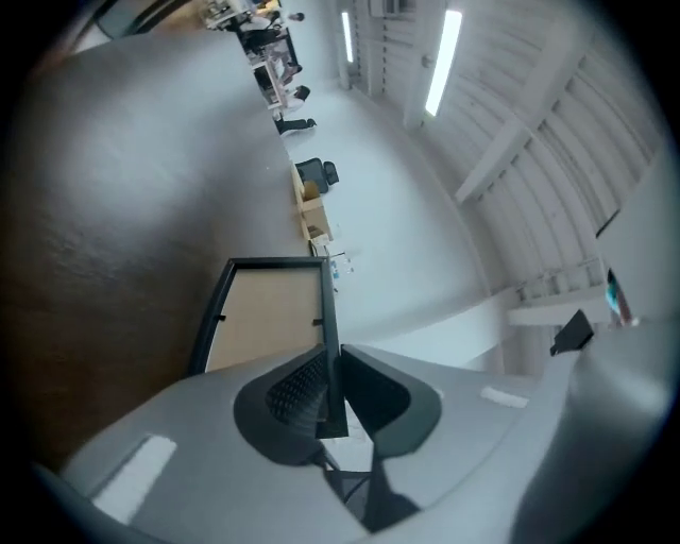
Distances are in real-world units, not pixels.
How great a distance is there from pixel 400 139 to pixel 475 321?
8.727 ft

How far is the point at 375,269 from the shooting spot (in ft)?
5.246

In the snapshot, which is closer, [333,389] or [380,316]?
[333,389]

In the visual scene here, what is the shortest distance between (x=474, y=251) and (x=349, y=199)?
62.55 inches

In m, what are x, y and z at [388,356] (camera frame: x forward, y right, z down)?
(0.087, 0.030, 0.051)

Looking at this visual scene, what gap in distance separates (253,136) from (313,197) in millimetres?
733

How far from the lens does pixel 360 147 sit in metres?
2.059

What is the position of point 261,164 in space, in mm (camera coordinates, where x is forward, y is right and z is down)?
(340, -195, -271)

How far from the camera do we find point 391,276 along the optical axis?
1.561 meters

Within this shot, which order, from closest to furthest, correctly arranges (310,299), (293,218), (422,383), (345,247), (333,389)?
(422,383), (333,389), (310,299), (293,218), (345,247)

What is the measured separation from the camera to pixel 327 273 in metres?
0.141

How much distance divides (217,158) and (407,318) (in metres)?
1.646

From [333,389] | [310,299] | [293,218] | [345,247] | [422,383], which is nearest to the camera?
[422,383]

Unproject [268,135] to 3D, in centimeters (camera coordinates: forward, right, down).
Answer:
(45.2, -25.5, -49.3)

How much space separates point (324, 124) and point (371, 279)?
293.3 cm

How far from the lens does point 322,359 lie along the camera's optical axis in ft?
0.334

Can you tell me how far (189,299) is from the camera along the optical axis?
95 millimetres

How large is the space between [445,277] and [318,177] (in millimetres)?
1859

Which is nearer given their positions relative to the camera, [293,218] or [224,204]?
[224,204]

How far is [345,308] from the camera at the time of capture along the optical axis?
5.060 feet

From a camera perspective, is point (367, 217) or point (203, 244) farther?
point (367, 217)

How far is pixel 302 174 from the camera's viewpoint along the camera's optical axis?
1.804 m

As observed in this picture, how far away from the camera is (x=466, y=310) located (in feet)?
3.978
